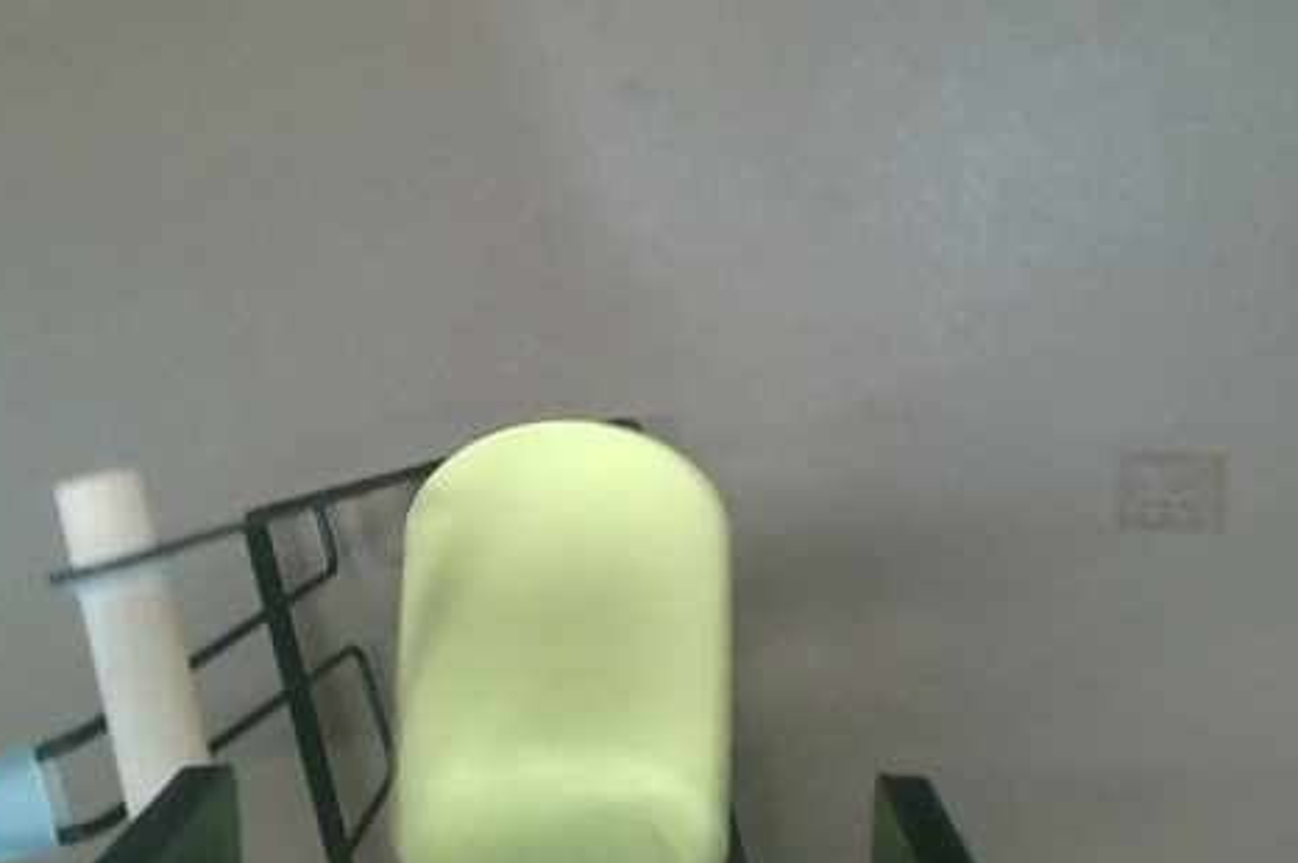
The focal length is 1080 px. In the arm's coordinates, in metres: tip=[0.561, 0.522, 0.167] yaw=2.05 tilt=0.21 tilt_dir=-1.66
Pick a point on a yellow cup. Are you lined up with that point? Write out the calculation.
Yellow cup: pixel (566, 683)
Where the gripper would land: (579, 775)
Offset right in the picture ~ -0.004 m
Offset up in the picture ~ 0.012 m
Picture right, in the arm's axes = (cos(yaw), sin(yaw)) = (cos(2.05), sin(2.05)) = (-0.461, 0.887)
Picture up, in the arm's axes = (-sin(yaw), cos(yaw)) = (-0.887, -0.461)
Move = offset right * picture right + offset up * picture up = -0.004 * (-0.461, 0.887) + 0.012 * (-0.887, -0.461) = (-0.009, -0.009) m
New position = tip + move = (0.561, 0.522) + (-0.009, -0.009) = (0.552, 0.513) m
Distance to move = sqrt((-0.009)**2 + (-0.009)**2) = 0.013 m
Lined up (within 0.02 m)? 0.013 < 0.02, so yes
